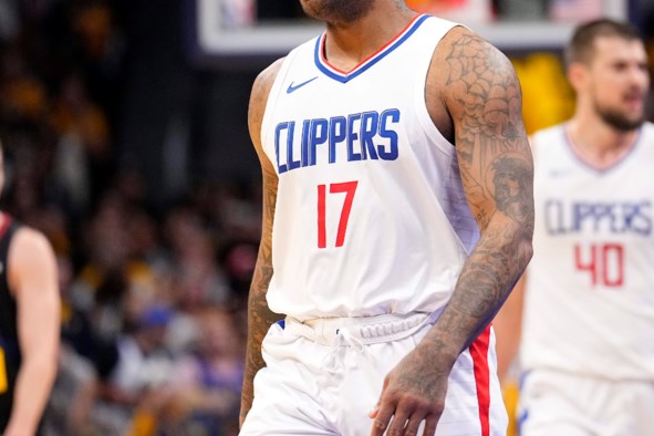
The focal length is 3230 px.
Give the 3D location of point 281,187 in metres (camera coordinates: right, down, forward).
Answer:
(-0.13, -0.09, 9.43)

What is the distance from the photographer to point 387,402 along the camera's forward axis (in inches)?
319

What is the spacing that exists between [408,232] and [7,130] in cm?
2528

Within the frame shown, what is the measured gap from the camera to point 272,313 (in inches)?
390

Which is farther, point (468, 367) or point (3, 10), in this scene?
point (3, 10)

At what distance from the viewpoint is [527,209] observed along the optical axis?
874 cm

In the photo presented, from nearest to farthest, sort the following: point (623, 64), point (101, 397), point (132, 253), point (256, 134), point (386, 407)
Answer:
point (386, 407), point (256, 134), point (623, 64), point (101, 397), point (132, 253)

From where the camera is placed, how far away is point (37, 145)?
33467mm

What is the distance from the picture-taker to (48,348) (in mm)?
15173

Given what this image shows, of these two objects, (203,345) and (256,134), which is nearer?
(256,134)

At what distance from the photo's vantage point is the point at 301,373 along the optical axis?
901 centimetres

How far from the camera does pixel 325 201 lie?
914 cm

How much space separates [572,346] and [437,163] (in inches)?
184

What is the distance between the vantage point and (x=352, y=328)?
890 centimetres

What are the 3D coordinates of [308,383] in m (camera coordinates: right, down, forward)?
(-0.05, 0.46, 8.94)

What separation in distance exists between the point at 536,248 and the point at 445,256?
5028 millimetres

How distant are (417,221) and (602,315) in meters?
4.69

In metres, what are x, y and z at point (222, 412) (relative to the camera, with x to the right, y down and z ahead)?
(-0.78, 1.46, 24.39)

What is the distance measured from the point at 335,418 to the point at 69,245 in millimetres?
23039

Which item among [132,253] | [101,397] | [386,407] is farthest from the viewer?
[132,253]

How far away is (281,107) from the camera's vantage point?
9522 millimetres

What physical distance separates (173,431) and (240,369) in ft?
5.41

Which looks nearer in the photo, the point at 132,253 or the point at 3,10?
the point at 132,253
